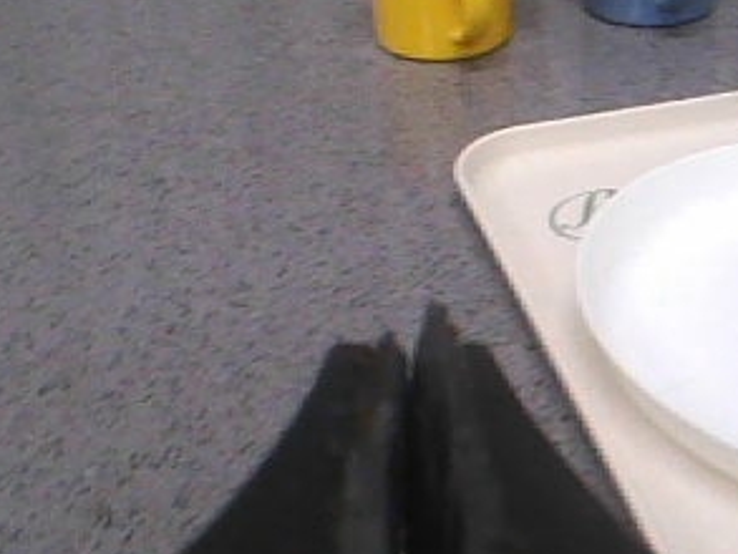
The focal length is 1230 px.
closest between point (36, 222) and point (353, 414) ... point (353, 414)
lens-to-point (459, 205) distance (centimeters) ... 46.4
point (492, 446) depth value (centimeters) ... 9.8
